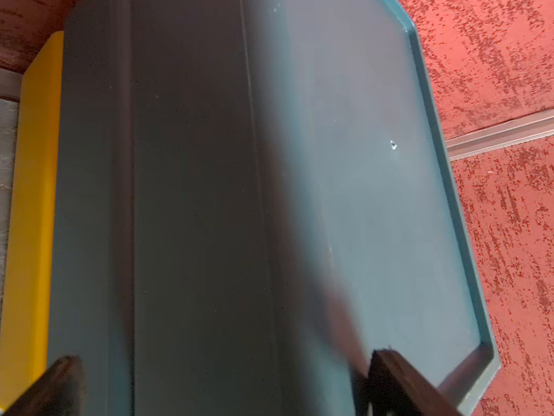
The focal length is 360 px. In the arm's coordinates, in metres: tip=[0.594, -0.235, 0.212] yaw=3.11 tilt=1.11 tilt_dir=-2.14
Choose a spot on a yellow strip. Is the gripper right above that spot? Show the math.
Yellow strip: pixel (32, 210)
Spot straight below the gripper: (226, 370)
Offset right in the image ≈ -0.014 m
Offset up in the image ≈ 0.070 m
Image right, in the arm's axes = (cos(yaw), sin(yaw)) = (cos(3.11), sin(3.11)) = (-1.000, 0.032)
Image up, in the arm's axes = (-sin(yaw), cos(yaw)) = (-0.032, -1.000)
Move = offset right × image right + offset up × image up = -0.014 × (-1.000, 0.032) + 0.070 × (-0.032, -1.000) = (0.012, -0.070) m
New position = tip + move = (0.594, -0.235) + (0.012, -0.070) = (0.606, -0.305) m
Length of the move = √(0.012² + (-0.070)²) = 0.071 m
Lined up (within 0.02 m)? 0.071 ≥ 0.02, so no
